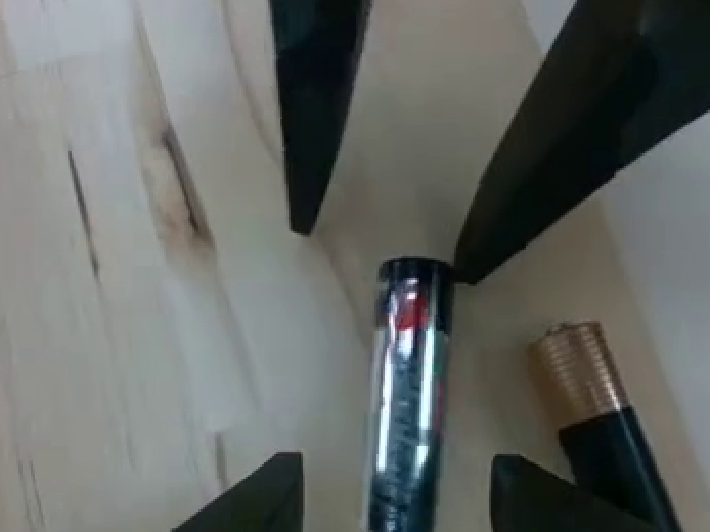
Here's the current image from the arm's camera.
Q1. Which direction and how far sideways to align the fingertips with the silvery cylindrical battery at (414, 305) (millimeters)?
A1. right: 4

Q2. Compute the distance along the gripper's forward axis from the finger tips to the silvery cylindrical battery at (414, 305). (Unit: millimeters) Leave out the unit.
A2. 18

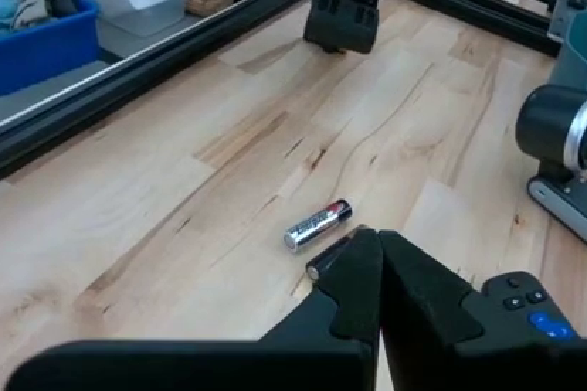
Q3. Which direction and how far sideways to align the fingertips with the battery at (336, 211) (millimeters)?
A3. left: 10

Q4. Compute the distance along the gripper's forward axis from the finger tips to the battery at (336, 211). (Unit: millimeters) Leave out the unit.
A4. 175

